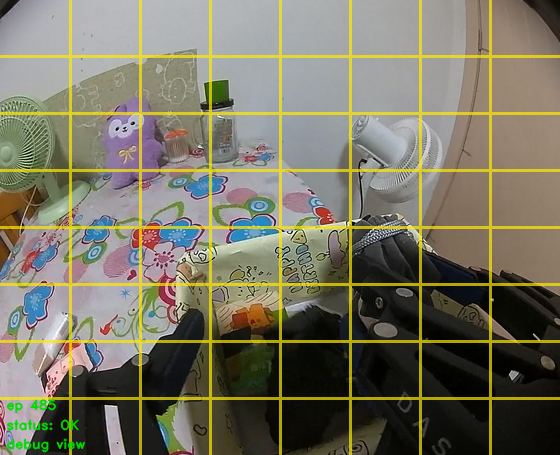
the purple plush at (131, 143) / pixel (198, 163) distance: 165 millimeters.
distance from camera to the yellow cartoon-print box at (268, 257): 173 millimeters.
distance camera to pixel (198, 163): 514 millimeters.
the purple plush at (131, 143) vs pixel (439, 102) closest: The purple plush at (131, 143).
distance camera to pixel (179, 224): 338 millimeters.
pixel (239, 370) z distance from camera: 137 millimeters.
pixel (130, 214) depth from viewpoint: 361 millimeters.
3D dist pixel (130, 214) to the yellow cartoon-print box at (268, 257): 319 millimeters.
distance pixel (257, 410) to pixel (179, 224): 279 millimeters.
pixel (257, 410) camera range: 144 millimeters.
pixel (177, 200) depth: 389 millimeters.
